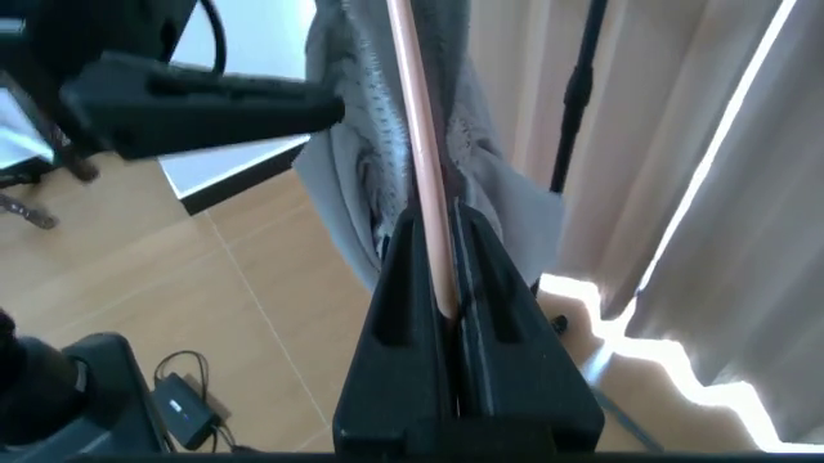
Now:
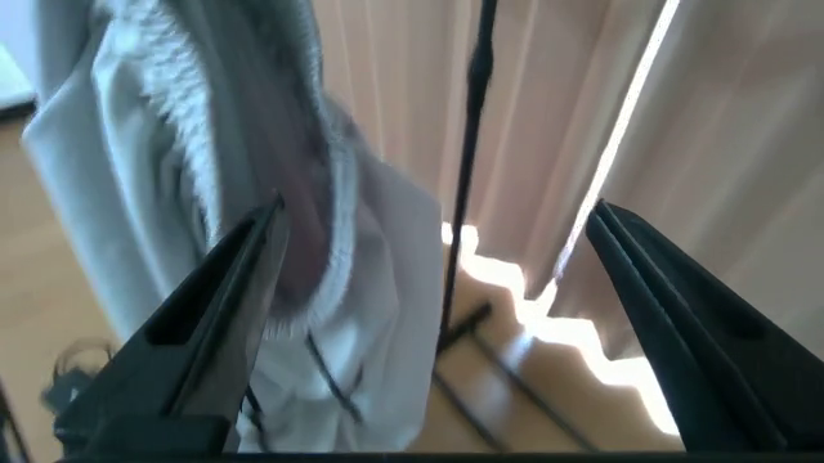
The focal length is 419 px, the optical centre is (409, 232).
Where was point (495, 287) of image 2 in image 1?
[569, 300]
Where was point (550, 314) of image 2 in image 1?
[628, 334]
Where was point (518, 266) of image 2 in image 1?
[594, 280]
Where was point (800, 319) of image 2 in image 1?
out of view
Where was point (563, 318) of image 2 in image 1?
[644, 338]
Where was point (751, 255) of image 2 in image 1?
out of view
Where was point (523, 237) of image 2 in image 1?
[598, 250]
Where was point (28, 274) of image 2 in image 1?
[127, 284]
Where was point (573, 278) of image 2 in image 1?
[657, 293]
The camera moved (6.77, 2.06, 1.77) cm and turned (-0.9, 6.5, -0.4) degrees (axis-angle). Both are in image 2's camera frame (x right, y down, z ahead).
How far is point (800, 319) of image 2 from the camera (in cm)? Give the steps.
Same point in image 1: out of view, so can't triangulate
Depth ≈ 69.9 cm
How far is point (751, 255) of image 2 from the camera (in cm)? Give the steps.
Same point in image 1: out of view, so can't triangulate
Depth ≈ 69.1 cm
